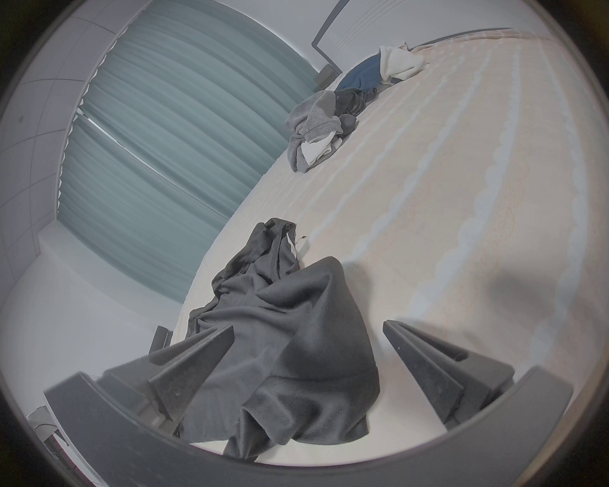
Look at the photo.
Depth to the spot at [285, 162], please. 739 millimetres
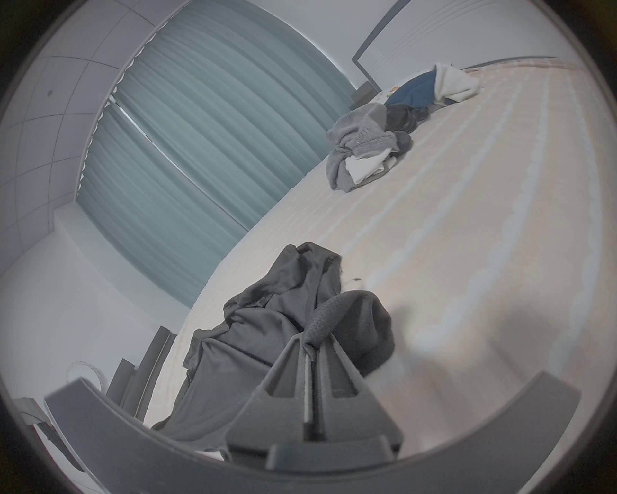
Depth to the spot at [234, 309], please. 301 millimetres
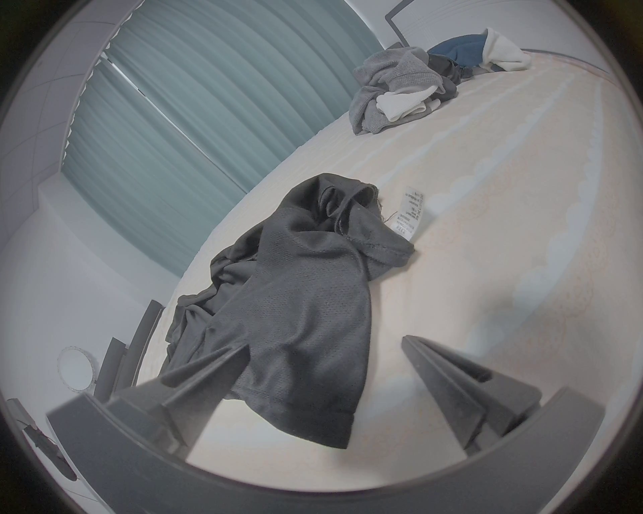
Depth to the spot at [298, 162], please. 562 millimetres
